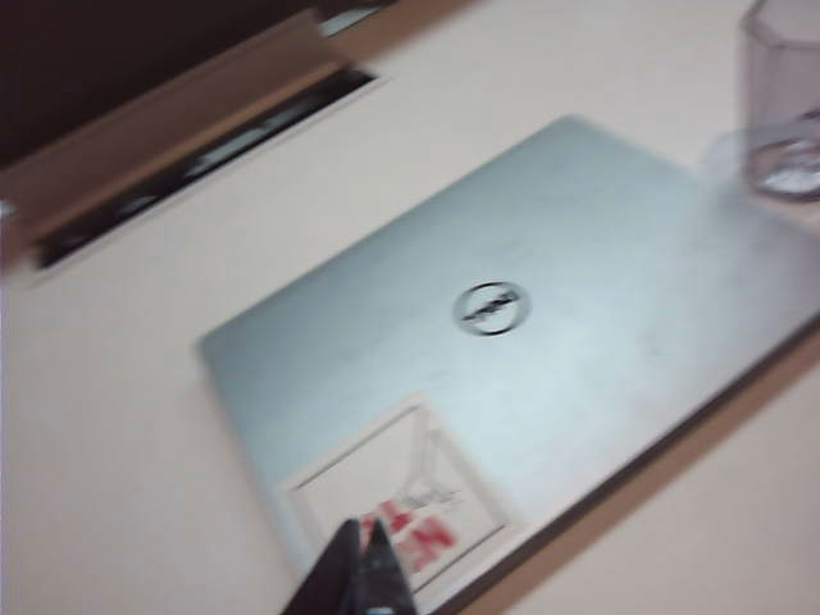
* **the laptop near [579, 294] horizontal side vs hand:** right
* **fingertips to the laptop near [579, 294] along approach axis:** 226 mm
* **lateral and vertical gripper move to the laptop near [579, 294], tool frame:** right 96 mm / down 71 mm
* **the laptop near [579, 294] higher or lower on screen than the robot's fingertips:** higher
